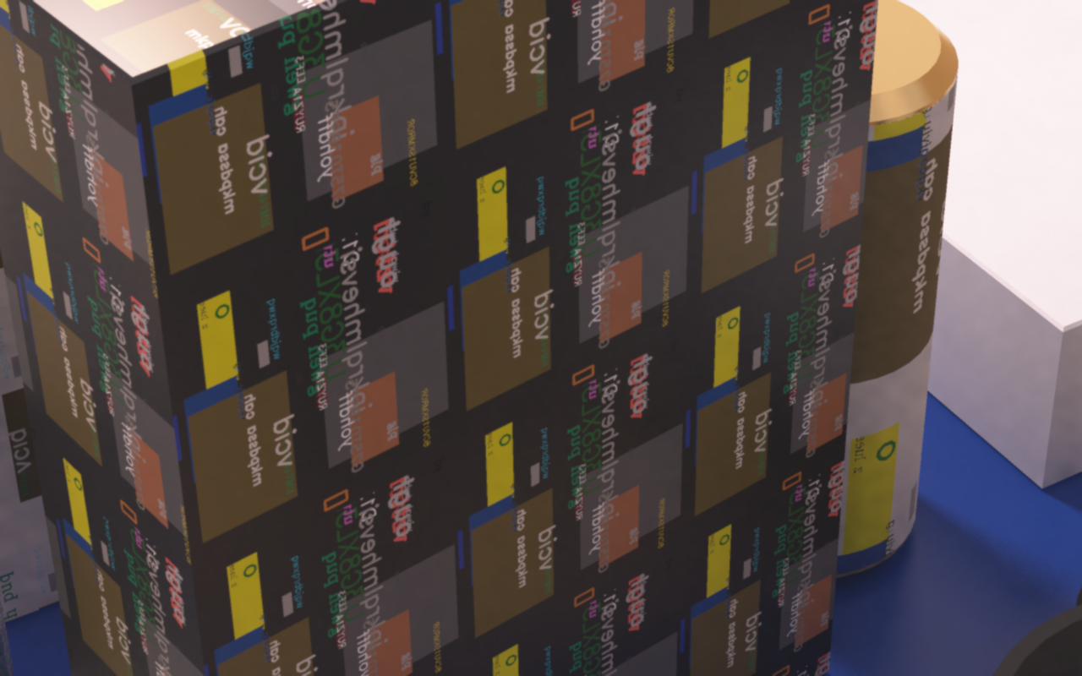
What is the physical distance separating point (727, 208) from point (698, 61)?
3.6 cm

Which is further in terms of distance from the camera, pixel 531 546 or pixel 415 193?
pixel 531 546

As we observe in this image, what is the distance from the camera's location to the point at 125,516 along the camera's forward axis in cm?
46.5

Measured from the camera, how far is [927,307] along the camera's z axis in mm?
587

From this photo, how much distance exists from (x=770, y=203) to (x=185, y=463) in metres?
0.13

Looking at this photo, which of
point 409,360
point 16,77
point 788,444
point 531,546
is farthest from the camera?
point 788,444

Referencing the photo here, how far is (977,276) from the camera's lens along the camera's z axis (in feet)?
2.11

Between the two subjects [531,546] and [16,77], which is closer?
[16,77]

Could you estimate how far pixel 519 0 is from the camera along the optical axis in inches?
17.08

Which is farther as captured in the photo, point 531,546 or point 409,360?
point 531,546

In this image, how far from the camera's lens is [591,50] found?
451mm

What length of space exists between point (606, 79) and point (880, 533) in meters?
0.20

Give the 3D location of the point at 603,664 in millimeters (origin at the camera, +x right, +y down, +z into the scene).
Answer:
(13, 67, 541)

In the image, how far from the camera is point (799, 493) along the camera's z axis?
55.7 cm

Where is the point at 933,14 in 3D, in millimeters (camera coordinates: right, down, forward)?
(109, -90, 735)

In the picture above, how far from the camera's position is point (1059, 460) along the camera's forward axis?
2.121ft

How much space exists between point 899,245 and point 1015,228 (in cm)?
9.5

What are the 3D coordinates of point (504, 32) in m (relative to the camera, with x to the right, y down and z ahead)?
(-0.006, -0.050, 0.435)

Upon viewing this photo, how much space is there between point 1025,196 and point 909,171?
4.59 inches

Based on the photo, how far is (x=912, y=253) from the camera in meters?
0.57

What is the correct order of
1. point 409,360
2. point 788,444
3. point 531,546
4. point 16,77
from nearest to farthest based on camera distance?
point 16,77 < point 409,360 < point 531,546 < point 788,444

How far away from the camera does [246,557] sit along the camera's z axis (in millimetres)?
456
